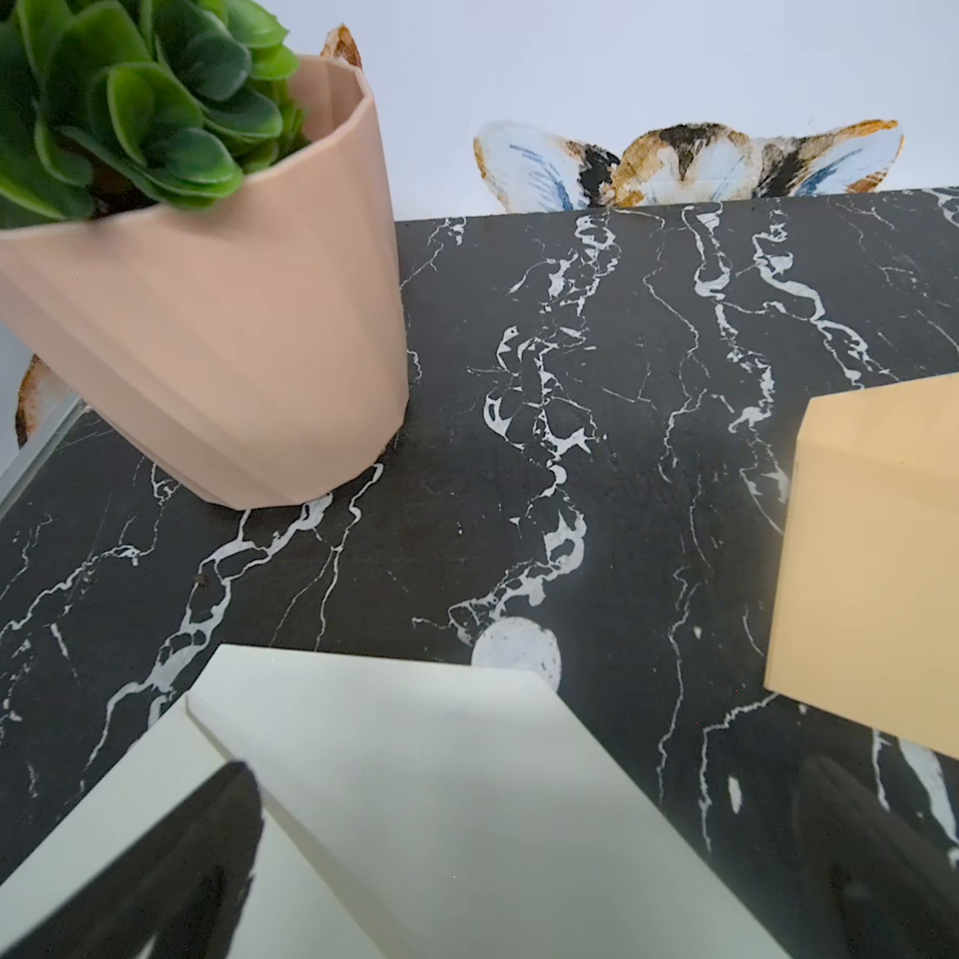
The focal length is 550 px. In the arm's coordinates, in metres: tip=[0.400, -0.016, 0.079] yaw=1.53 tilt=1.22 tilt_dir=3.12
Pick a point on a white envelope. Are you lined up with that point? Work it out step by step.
White envelope: at (468, 852)
Going straight down, the gripper lands at: (544, 873)
Error right in the picture ≈ -0.021 m
Error up in the picture ≈ 0.005 m
Picture right, in the arm's axes = (cos(yaw), sin(yaw)) = (cos(1.53), sin(1.53)) = (0.041, 0.999)
Picture up, in the arm's axes = (-sin(yaw), cos(yaw)) = (-0.999, 0.041)
Move = error right · picture right + error up · picture up = -0.021 · (0.041, 0.999) + 0.005 · (-0.999, 0.041) = (-0.006, -0.021) m
New position = tip + move = (0.400, -0.016) + (-0.006, -0.021) = (0.394, -0.037) m
Distance to move = √((-0.006)² + (-0.021)²) = 0.022 m
Lined up (within 0.02 m)? 0.022 ≥ 0.02, so no
